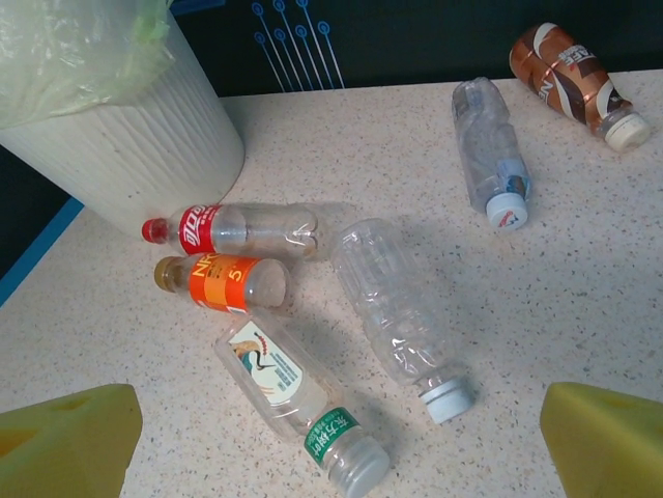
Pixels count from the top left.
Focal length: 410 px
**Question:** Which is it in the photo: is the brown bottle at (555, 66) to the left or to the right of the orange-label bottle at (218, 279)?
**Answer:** Right

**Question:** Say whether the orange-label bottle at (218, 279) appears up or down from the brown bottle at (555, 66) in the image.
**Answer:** Down

